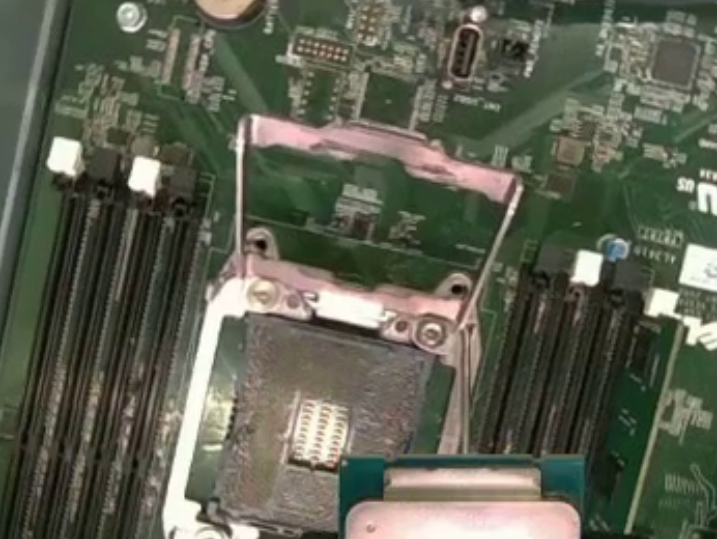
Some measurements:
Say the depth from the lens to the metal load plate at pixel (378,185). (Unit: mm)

225 millimetres

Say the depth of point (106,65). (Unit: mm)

225 millimetres

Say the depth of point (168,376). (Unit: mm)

230 millimetres

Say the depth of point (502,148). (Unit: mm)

224 millimetres

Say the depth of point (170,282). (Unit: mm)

226 millimetres

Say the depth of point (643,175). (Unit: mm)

223 millimetres

